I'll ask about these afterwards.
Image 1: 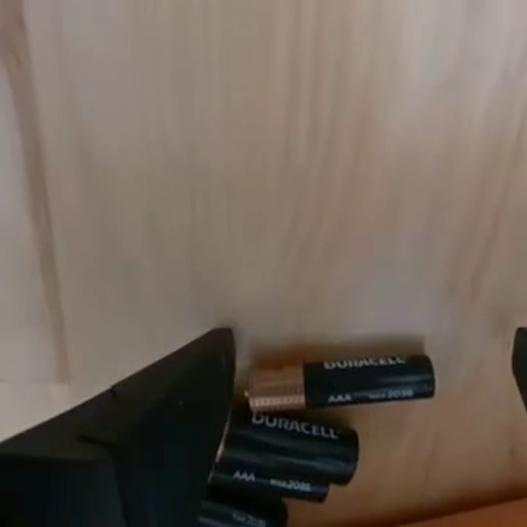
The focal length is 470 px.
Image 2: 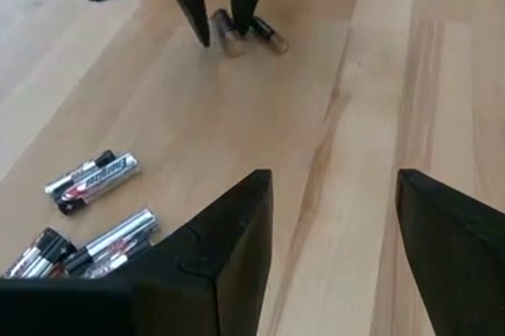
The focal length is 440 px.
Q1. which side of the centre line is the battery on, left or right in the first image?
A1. right

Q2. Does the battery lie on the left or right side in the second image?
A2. left

